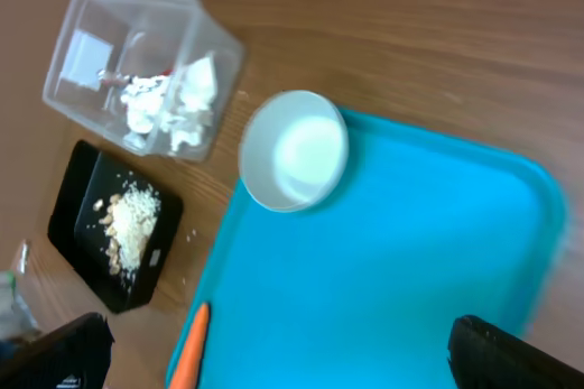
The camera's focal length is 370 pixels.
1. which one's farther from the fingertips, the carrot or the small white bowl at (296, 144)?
carrot
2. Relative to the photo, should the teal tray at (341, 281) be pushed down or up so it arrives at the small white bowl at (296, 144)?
up
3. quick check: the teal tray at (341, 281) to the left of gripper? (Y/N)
N
